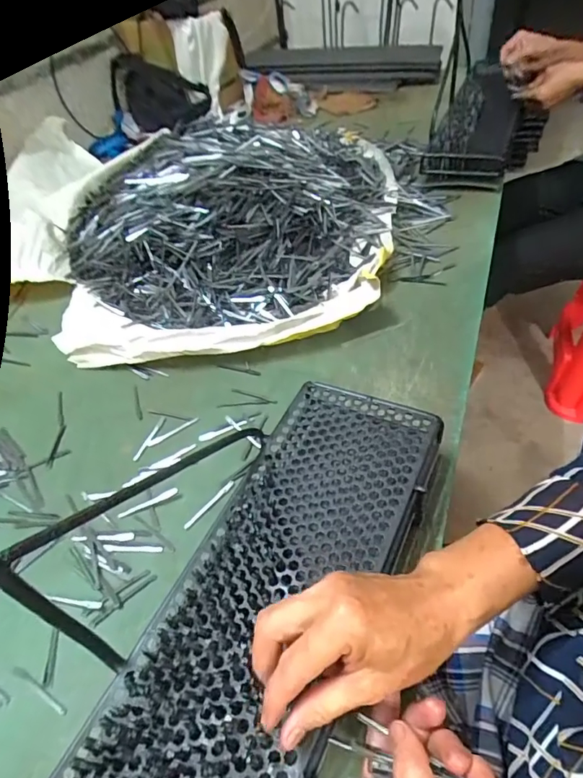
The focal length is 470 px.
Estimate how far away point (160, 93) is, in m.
1.273
